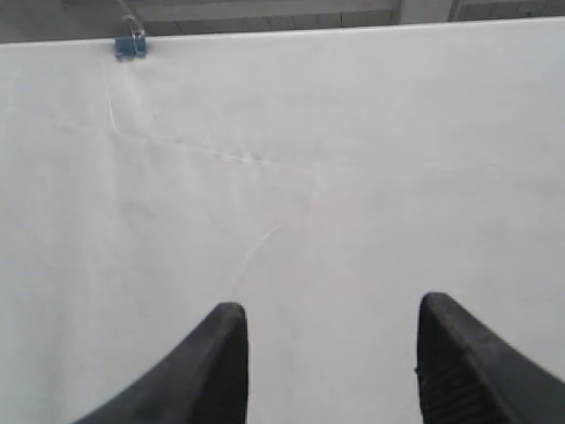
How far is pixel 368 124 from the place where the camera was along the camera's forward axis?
0.908m

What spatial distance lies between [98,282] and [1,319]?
152mm

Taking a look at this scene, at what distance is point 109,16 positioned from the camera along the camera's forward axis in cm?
467.8

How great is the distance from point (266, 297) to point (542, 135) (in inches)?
19.08

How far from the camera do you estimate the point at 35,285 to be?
2.950 ft

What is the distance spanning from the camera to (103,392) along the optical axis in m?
0.823

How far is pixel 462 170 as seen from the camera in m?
0.857

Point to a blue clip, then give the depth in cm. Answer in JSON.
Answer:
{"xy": [129, 45], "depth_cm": 102.2}

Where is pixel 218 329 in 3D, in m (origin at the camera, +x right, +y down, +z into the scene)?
(-0.011, 0.021, 0.102)

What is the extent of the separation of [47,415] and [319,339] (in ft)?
1.294

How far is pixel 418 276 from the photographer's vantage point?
815 millimetres

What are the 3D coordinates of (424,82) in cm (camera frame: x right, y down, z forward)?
(23.1, -21.1, 91.7)

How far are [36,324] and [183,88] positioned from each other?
44.0 cm

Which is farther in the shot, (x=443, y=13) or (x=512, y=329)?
(x=443, y=13)

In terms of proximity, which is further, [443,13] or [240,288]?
[443,13]

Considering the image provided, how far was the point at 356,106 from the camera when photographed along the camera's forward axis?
922 mm

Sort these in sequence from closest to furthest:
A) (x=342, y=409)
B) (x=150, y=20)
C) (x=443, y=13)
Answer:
1. (x=342, y=409)
2. (x=443, y=13)
3. (x=150, y=20)

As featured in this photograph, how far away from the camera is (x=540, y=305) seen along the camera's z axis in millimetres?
778
